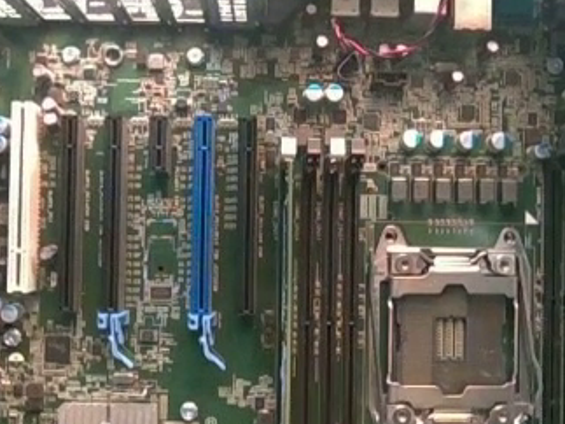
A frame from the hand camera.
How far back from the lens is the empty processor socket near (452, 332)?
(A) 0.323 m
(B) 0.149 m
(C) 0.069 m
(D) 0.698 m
(A)
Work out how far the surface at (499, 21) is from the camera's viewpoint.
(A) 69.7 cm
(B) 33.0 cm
(B)
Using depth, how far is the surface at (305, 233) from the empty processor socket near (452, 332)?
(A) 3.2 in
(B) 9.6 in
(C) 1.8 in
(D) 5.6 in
(A)
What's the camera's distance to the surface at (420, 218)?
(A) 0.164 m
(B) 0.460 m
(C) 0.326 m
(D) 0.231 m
(C)
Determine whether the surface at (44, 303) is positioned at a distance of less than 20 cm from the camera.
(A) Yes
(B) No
(B)
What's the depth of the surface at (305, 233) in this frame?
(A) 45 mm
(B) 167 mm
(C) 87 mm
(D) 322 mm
(D)
